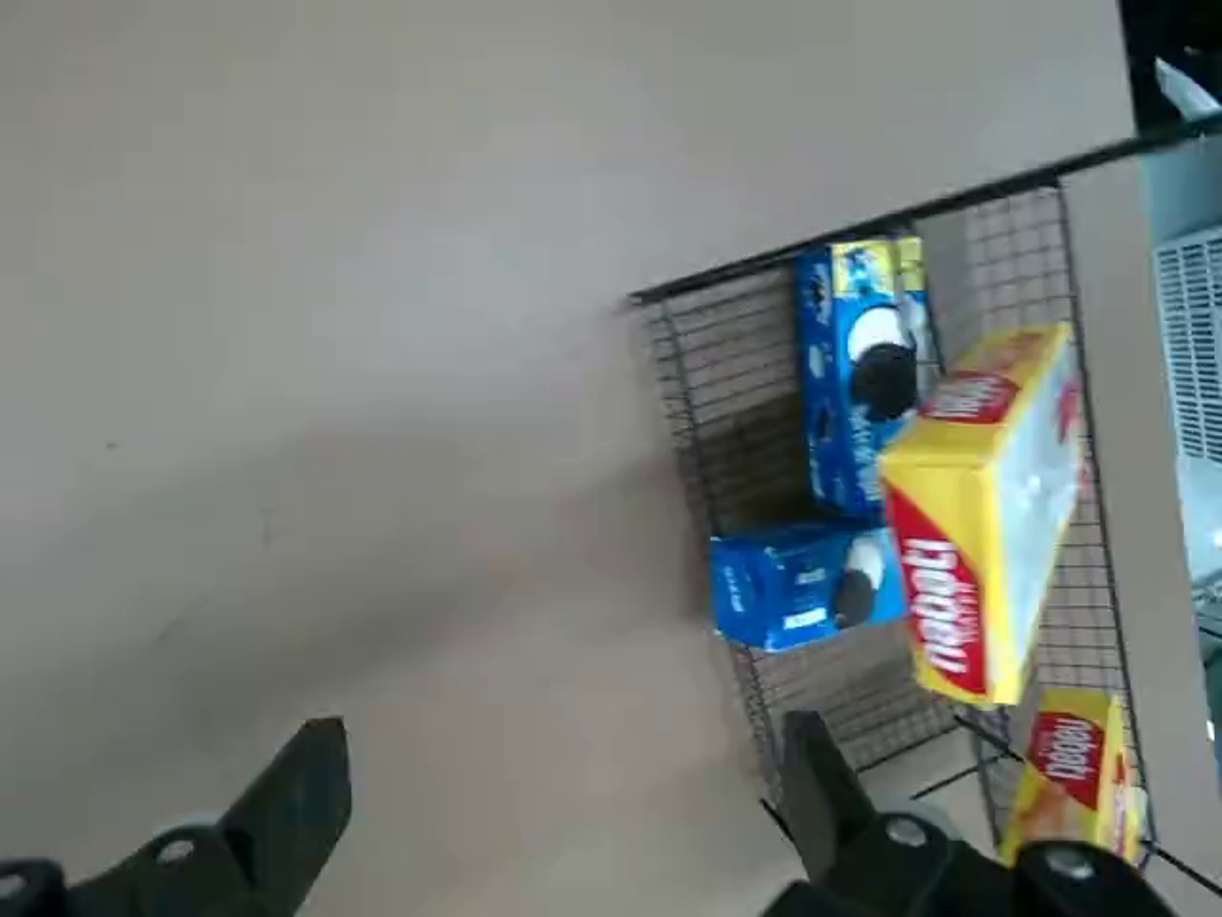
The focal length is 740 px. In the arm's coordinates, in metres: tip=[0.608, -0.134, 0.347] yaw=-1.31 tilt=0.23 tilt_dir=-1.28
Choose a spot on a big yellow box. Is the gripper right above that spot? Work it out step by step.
Big yellow box: pixel (974, 526)
Going straight down, the gripper lands at: (484, 492)
Offset right in the image: about 0.140 m
Offset up in the image: about 0.024 m, after correcting for the viewing angle (in raw pixels, the point is below the landing spot)
Image right, in the arm's axes = (cos(yaw), sin(yaw)) = (cos(-1.31), sin(-1.31)) = (0.258, -0.966)
Image up, in the arm's axes = (-sin(yaw), cos(yaw)) = (0.966, 0.258)
Move = offset right * image right + offset up * image up = 0.140 * (0.258, -0.966) + 0.024 * (0.966, 0.258) = (0.059, -0.129) m
Target = tip + move = (0.608, -0.134) + (0.059, -0.129) = (0.667, -0.263) m
Distance to move = sqrt(0.059^2 + (-0.129)^2) = 0.142 m
Lined up (within 0.02 m)? 0.142 >= 0.02, so no
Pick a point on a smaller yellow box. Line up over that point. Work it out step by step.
Smaller yellow box: pixel (1074, 770)
Going straight down, the gripper lands at: (484, 492)
Offset right in the image: about 0.272 m
Offset up in the image: about -0.123 m
Image right, in the arm's axes = (cos(yaw), sin(yaw)) = (cos(-1.31), sin(-1.31)) = (0.258, -0.966)
Image up, in the arm's axes = (-sin(yaw), cos(yaw)) = (0.966, 0.258)
Move = offset right * image right + offset up * image up = 0.272 * (0.258, -0.966) + (-0.123) * (0.966, 0.258) = (-0.049, -0.294) m
Target = tip + move = (0.608, -0.134) + (-0.049, -0.294) = (0.559, -0.428) m
Distance to move = sqrt((-0.049)^2 + (-0.294)^2) = 0.298 m
Lined up before the move (within 0.02 m)? 0.298 >= 0.02, so no
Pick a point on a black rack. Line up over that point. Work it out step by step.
Black rack: pixel (736, 409)
Going straight down, the gripper lands at: (484, 492)
Offset right in the image: about 0.175 m
Offset up in the image: about 0.050 m
Image right, in the arm's axes = (cos(yaw), sin(yaw)) = (cos(-1.31), sin(-1.31)) = (0.258, -0.966)
Image up, in the arm's axes = (-sin(yaw), cos(yaw)) = (0.966, 0.258)
Move = offset right * image right + offset up * image up = 0.175 * (0.258, -0.966) + 0.050 * (0.966, 0.258) = (0.093, -0.156) m
Target = tip + move = (0.608, -0.134) + (0.093, -0.156) = (0.701, -0.290) m
Distance to move = sqrt(0.093^2 + (-0.156)^2) = 0.182 m
Lined up before the move (within 0.02 m)? 0.182 >= 0.02, so no
